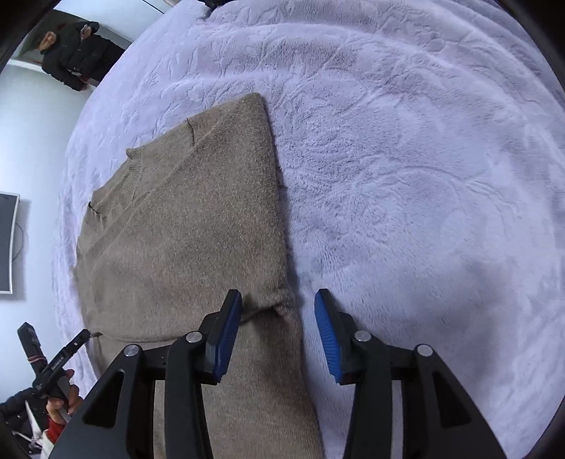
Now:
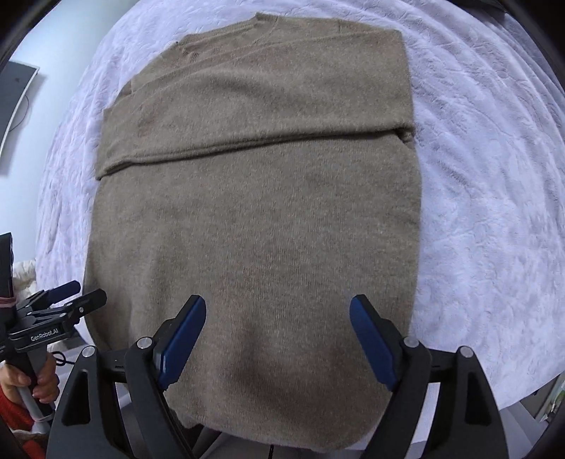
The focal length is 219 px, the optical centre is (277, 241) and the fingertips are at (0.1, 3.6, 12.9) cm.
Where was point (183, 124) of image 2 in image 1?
[116, 310]
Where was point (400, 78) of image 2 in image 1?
[254, 206]
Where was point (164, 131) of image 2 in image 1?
[109, 313]
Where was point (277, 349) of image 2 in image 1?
out of view
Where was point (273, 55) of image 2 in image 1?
[141, 223]
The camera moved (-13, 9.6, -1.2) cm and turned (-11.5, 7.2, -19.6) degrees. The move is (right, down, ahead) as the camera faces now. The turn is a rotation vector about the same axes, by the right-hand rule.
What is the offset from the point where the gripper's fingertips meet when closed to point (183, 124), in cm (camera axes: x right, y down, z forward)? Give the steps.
Match in image 1: (116, 310)
Lens distortion: too large to triangulate
Estimated depth ≈ 19.4 cm
Right of the camera ≈ -10.0 cm
Down from the camera ≈ -12.4 cm
From the fingertips = (right, down, depth) - fingertips = (-10.0, -12.4, 19.4) - (0.1, 3.6, 12.9) = (-10.1, -16.0, 6.5) cm
Would the fingertips close on that exact spot? no
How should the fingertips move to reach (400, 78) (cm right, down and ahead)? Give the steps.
Match in image 1: (254, 206)
Lens distortion: too large to triangulate
Estimated depth ≈ 13.2 cm
Right of the camera ≈ 11.1 cm
Down from the camera ≈ -14.8 cm
From the fingertips = (right, down, depth) - fingertips = (11.1, -14.8, 13.2) - (0.1, 3.6, 12.9) = (11.0, -18.4, 0.3) cm
Would the fingertips close on that exact spot? no
